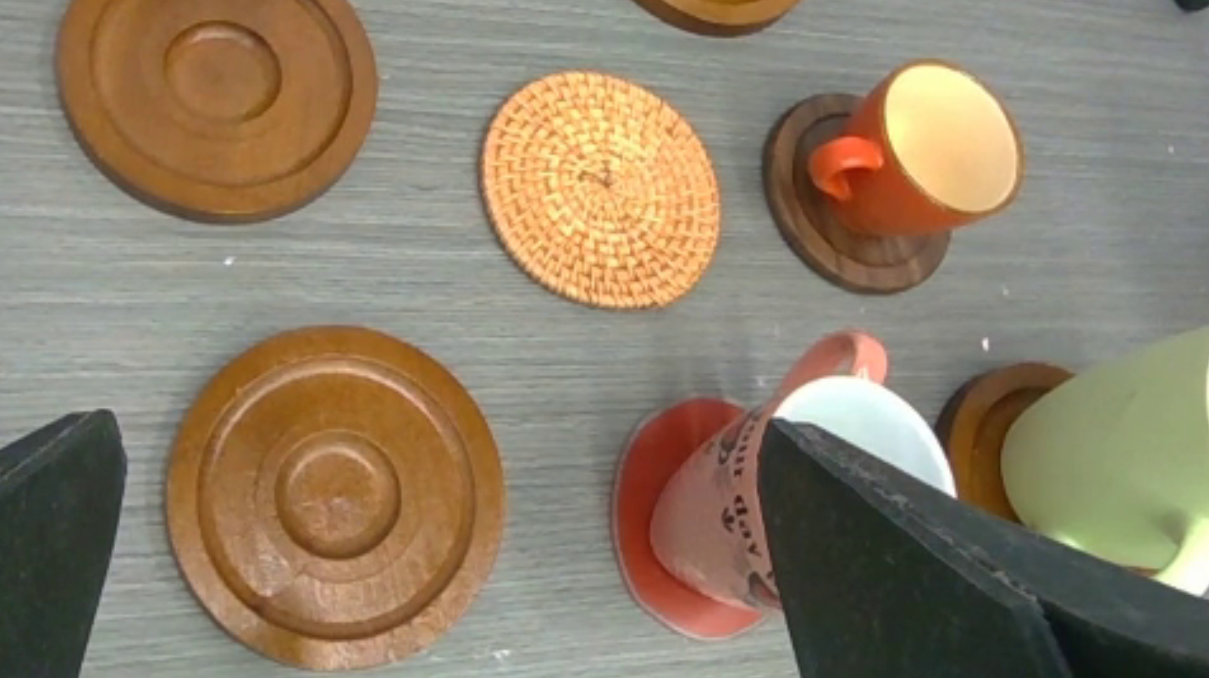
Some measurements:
Prompt: Suppose the orange cup at [918, 171] gets carried past the green mug at [1200, 460] to its far side. Would it go left or right across the image?
Response: Right.

Prompt: To centre the green mug at [1200, 460] in the frame, would a left or right pan of the camera help?
Response: Right.

Prompt: Which of the image's two halves, right or left, should you print if you want the ringed wooden coaster at [333, 476] out of the print?
Response: Right.

Prompt: Would turning the camera right swing it toward or away from the orange cup at [918, 171]?
Response: Toward.

Prompt: If detections are sorted by top-left-origin y in ascending order, which comes first, the green mug at [1200, 460] or the orange cup at [918, 171]?
Response: The orange cup.

